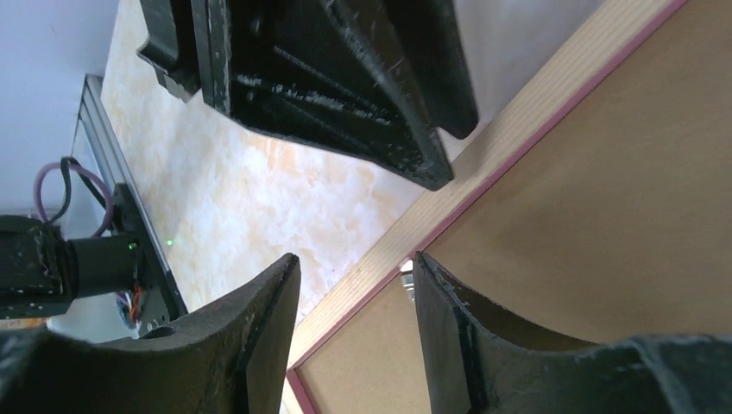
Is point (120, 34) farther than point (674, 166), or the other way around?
point (120, 34)

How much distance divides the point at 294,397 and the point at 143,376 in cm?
20.9

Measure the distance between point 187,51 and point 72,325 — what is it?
60.3cm

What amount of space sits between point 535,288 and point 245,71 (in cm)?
12.7

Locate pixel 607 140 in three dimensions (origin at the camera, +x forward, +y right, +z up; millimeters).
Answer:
(125, 81, 23)

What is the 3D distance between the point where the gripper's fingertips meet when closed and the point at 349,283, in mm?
61

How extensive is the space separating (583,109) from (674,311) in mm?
71

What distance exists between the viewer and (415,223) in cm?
17.7

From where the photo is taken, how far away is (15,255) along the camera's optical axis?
315mm

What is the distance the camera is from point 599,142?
0.126 metres

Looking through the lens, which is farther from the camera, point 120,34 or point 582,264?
point 120,34

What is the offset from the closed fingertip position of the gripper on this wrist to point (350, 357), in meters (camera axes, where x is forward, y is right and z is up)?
(0.058, -0.005, -0.062)

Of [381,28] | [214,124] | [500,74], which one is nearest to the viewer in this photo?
[381,28]

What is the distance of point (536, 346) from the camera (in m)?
0.062

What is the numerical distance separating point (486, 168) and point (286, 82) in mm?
85

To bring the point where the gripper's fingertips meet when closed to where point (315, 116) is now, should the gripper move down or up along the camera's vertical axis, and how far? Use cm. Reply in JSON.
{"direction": "up", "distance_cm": 5.3}

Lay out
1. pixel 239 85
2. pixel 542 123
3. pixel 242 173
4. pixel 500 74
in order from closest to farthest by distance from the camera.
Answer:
pixel 239 85, pixel 542 123, pixel 500 74, pixel 242 173

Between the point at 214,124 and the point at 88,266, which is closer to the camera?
the point at 214,124

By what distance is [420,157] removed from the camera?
0.127 meters

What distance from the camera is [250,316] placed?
0.282 ft

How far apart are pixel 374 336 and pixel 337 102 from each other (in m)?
0.129

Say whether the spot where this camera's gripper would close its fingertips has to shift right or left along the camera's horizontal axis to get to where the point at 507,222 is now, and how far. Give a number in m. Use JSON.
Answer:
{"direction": "right", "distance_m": 0.060}

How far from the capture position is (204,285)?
1.103ft

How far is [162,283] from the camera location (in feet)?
1.255

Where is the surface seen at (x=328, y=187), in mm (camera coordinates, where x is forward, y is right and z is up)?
(225, -23, 13)

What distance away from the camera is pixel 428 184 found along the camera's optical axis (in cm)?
13.8

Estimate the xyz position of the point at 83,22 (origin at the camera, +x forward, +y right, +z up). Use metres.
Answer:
(0.489, -0.376, 0.248)
